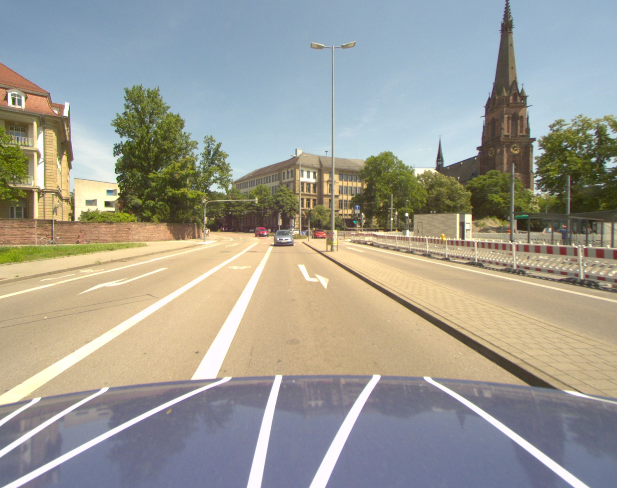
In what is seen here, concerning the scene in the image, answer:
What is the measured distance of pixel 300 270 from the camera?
11454 millimetres

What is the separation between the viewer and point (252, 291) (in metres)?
7.81

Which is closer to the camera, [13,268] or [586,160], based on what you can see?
[13,268]

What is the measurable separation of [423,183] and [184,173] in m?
59.1

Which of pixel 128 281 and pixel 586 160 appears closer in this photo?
pixel 128 281

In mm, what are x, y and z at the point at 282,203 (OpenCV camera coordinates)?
(-6962, -10140, 71886)

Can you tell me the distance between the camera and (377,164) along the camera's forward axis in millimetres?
74495

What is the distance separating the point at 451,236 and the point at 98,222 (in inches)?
1295

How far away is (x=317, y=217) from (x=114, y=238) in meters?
54.7

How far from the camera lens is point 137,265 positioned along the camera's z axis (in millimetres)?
13740

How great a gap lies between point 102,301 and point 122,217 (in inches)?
1099

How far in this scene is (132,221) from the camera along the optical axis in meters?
30.6

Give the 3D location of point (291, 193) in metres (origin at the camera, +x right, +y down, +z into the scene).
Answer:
(-4.92, -13.30, 74.91)

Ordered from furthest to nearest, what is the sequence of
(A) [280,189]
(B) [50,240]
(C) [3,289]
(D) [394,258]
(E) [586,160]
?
(A) [280,189]
(E) [586,160]
(B) [50,240]
(D) [394,258]
(C) [3,289]

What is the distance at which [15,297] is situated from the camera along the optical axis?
706 cm

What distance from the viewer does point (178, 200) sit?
36.7m

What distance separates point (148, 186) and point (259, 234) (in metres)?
21.3

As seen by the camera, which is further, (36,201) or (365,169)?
(365,169)

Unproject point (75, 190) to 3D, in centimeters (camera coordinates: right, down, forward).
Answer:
(-6431, -1460, 7289)

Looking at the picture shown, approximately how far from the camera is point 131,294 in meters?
7.45

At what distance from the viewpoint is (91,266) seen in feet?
40.6

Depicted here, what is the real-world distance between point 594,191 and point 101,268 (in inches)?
2490

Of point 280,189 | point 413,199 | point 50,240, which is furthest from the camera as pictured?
point 280,189
